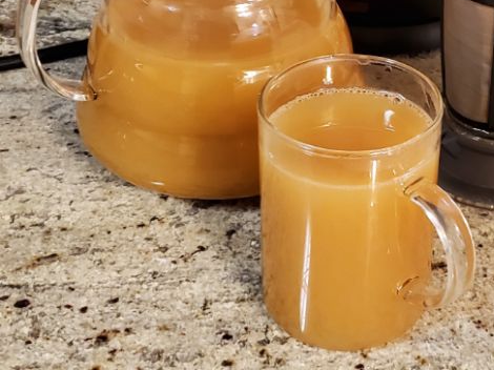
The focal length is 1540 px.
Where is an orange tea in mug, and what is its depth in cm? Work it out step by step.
Location: (354, 201)
Edges: (346, 56), (361, 348)
Span in the image = √((361 − 346)² + (348 − 56)²) = 292 px
Real span ≈ 12.9 cm
Distance from the camera = focal length × real span / span in the image = 1540 × 12.9 / 292 = 68.0 cm
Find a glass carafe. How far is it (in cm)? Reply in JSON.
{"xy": [193, 9], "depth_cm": 74.3}
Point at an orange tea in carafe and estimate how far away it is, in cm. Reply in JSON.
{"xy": [197, 69], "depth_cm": 73.2}
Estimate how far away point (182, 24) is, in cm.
74.2
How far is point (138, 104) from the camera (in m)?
0.748
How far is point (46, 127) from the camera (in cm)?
81.7
